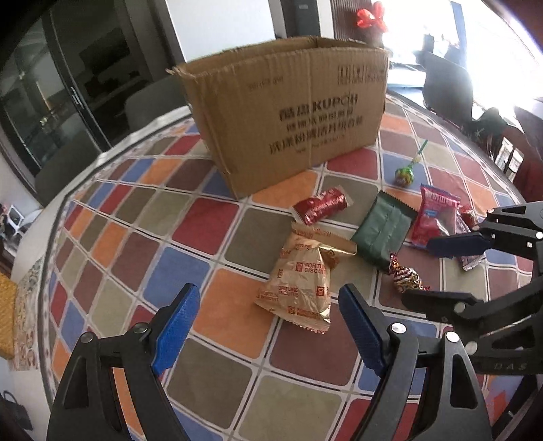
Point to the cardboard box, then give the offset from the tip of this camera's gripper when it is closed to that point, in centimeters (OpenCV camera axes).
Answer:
(288, 112), offset (1.9, -14.6, 4.3)

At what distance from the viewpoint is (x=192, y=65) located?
7.77 inches

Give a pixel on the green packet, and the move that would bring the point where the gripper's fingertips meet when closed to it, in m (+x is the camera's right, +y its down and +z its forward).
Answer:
[379,231], offset (0.106, -0.034, 0.049)

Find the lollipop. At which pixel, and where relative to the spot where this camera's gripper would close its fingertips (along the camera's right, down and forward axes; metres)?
[409,173], offset (0.167, -0.103, 0.069)

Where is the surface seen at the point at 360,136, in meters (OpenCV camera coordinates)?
(0.123, -0.127, 0.242)

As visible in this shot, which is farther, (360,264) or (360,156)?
(360,156)

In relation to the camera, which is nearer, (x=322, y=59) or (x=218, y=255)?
(x=322, y=59)

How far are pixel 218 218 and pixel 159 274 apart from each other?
0.301ft

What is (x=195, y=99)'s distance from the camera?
0.443 feet

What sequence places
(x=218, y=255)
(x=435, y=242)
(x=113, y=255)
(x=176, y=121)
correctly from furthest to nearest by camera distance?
(x=176, y=121) → (x=113, y=255) → (x=218, y=255) → (x=435, y=242)

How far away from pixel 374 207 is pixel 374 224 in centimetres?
2.4

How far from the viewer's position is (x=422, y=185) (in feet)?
0.627

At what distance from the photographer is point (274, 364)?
142 millimetres

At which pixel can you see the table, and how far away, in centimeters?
[217,325], 16.6 centimeters

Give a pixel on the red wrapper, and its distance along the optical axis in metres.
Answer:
[321,207], 0.197 metres

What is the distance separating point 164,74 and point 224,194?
141.0 cm

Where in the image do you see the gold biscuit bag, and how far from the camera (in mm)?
[301, 285], 147 mm

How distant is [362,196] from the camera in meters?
0.218

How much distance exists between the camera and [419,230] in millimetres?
172

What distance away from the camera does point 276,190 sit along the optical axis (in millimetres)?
242

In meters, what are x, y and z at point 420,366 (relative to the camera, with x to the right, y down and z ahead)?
(0.060, 0.054, 0.053)

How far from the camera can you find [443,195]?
6.69 inches
